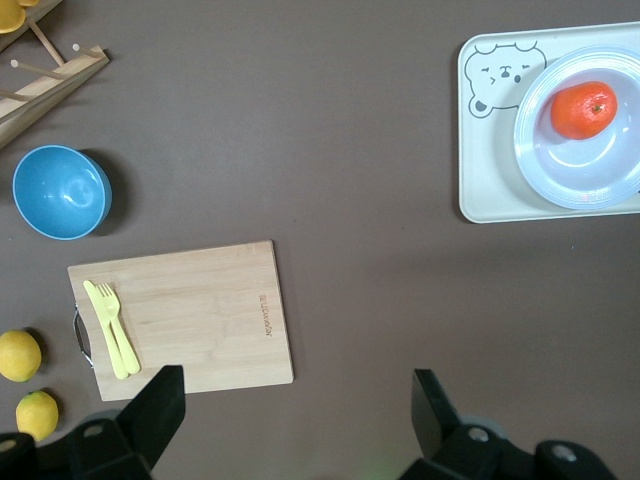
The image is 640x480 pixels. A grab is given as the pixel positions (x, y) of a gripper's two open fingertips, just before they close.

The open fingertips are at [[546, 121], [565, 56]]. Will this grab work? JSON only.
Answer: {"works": false, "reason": "slips"}

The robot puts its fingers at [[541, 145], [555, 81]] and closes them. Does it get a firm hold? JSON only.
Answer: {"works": false, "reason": "slips"}

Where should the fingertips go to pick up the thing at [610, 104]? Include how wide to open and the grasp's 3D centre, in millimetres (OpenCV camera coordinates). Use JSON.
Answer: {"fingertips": [[577, 79], [585, 144]], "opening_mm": 90, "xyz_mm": [363, -186, 540]}

